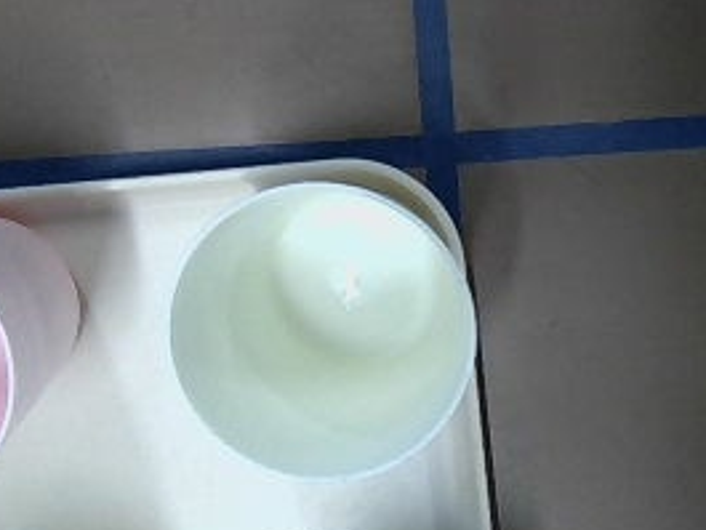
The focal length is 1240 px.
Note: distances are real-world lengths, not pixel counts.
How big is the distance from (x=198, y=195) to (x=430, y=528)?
0.12 meters

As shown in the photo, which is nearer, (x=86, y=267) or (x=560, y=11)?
(x=560, y=11)

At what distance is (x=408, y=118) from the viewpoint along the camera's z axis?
354 mm

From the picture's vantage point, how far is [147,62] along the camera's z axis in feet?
1.19

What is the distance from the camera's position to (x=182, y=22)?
1.176 feet

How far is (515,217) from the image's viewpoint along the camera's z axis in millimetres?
356

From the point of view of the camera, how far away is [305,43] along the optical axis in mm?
354

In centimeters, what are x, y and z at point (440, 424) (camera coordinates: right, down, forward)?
(2.4, 4.4, 33.9)

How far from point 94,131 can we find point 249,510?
0.12 meters

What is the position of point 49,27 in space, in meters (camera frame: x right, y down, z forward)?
(-0.085, -0.067, 0.364)

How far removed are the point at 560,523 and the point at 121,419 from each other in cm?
13.6

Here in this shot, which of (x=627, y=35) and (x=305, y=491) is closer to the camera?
(x=627, y=35)

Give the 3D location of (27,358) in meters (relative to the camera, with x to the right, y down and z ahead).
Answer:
(-0.083, 0.024, 0.335)

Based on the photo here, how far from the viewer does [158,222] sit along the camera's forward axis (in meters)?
0.37

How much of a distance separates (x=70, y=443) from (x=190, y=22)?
0.427ft

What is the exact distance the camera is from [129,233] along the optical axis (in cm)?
37.5

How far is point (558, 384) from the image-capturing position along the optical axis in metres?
0.36

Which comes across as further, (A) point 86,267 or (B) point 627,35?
(A) point 86,267

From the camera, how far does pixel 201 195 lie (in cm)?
36.9

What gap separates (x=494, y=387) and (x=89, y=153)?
13.6cm

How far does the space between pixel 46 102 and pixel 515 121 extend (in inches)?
5.27
